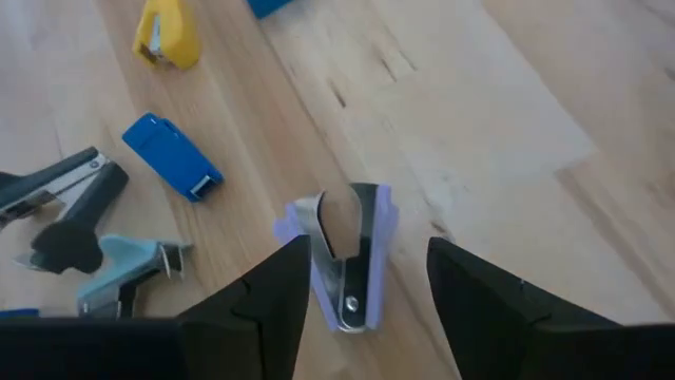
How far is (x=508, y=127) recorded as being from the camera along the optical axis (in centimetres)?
14.6

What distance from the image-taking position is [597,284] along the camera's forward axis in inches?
4.98

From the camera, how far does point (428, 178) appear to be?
145mm

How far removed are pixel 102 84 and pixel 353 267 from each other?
167 mm

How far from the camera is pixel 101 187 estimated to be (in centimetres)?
15.3

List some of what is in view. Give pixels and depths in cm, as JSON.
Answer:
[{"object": "lilac staple remover", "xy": [357, 277], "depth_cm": 12.5}, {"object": "blue mini stapler", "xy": [171, 157], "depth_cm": 14.3}]

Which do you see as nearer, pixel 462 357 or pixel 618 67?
pixel 462 357

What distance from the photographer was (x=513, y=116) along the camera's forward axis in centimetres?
14.7

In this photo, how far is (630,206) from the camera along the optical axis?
0.432 feet

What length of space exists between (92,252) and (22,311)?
1.72 inches

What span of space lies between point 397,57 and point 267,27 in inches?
2.74

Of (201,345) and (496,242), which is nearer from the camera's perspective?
(201,345)

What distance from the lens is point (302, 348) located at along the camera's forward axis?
13.5 cm

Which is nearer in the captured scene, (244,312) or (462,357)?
(244,312)

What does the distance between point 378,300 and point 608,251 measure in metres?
0.090

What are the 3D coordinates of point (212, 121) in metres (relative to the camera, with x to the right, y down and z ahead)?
(-0.062, -0.034, 0.167)

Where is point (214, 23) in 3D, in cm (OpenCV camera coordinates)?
(-6.6, -9.0, 18.2)

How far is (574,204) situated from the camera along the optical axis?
0.442ft
